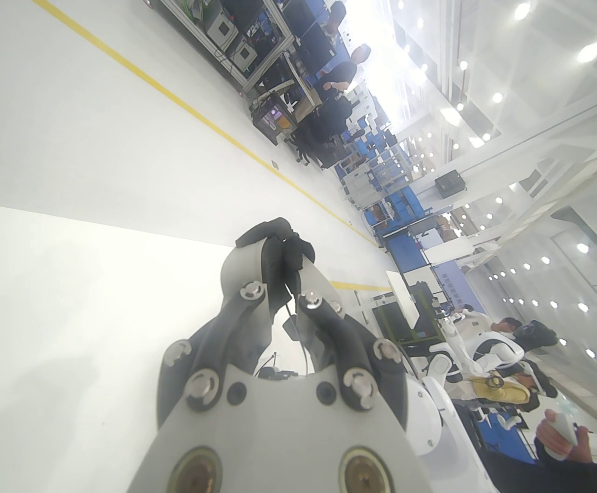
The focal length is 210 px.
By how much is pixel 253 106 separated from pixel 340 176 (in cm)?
368.2

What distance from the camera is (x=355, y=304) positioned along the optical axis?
276.5 centimetres

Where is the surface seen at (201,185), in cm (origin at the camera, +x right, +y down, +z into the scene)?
(-63.0, -43.4, 152.1)

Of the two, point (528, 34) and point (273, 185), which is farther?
point (528, 34)

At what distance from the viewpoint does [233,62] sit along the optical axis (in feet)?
8.340

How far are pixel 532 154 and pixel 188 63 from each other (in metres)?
7.669

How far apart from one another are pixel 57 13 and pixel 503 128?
330.81 inches

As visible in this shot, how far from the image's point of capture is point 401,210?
236.24 inches

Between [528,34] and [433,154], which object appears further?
[433,154]

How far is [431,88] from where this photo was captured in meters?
5.917

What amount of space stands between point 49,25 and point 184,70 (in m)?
1.041

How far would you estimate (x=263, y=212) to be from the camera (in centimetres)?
201.5

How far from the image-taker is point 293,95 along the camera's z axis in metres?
2.824

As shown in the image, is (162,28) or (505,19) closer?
(162,28)

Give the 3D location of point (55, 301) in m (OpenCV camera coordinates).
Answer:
(-0.280, 0.069, 0.251)

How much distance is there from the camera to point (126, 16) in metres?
1.683

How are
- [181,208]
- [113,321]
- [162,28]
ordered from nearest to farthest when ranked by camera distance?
[113,321] < [181,208] < [162,28]

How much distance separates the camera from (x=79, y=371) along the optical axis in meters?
0.242

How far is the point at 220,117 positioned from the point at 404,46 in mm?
6775

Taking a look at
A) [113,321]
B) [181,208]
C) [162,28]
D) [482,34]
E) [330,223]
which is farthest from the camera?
[482,34]

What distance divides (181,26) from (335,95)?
7.320ft

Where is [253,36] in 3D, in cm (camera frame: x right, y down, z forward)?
(-46.7, -292.6, 291.7)

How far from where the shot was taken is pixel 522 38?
426.8 cm
